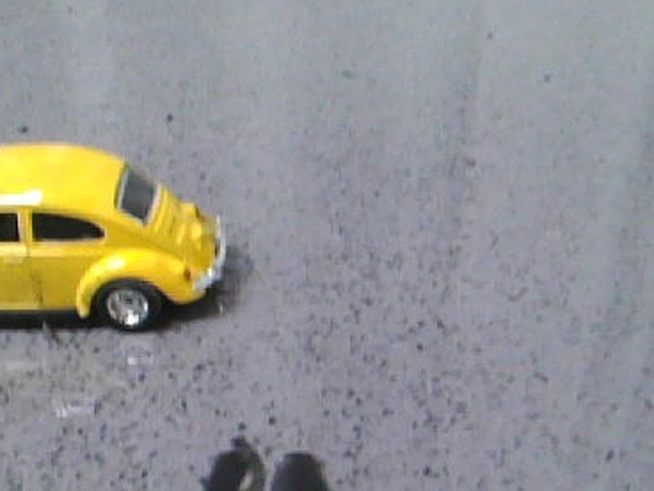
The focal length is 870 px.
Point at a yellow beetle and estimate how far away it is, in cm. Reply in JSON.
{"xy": [48, 226], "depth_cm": 23.3}
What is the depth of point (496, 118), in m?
0.364
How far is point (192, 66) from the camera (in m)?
0.428
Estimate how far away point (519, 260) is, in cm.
27.1
